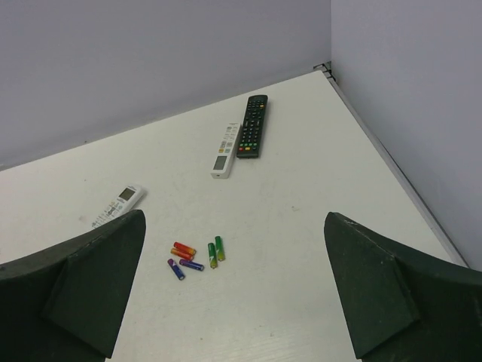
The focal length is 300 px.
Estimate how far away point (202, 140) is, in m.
0.69
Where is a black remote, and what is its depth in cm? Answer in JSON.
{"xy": [248, 148], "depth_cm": 61.5}
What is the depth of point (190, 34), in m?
0.67
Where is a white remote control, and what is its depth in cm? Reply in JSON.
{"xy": [227, 151], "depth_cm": 62.2}
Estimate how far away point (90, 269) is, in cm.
9.4
